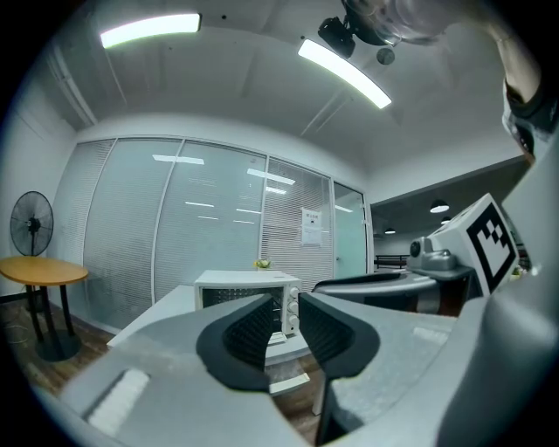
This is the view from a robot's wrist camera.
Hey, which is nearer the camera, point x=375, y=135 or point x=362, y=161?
Point x=375, y=135.
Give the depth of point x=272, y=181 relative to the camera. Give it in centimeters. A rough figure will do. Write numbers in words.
One hundred fifty-nine centimetres.
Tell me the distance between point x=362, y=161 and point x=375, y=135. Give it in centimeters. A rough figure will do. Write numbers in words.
Sixty centimetres.
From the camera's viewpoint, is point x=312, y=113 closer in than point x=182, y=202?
No.
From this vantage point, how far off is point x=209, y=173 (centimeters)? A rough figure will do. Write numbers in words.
One hundred thirty-one centimetres.
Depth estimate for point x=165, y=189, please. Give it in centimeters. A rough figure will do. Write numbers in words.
One hundred ten centimetres.
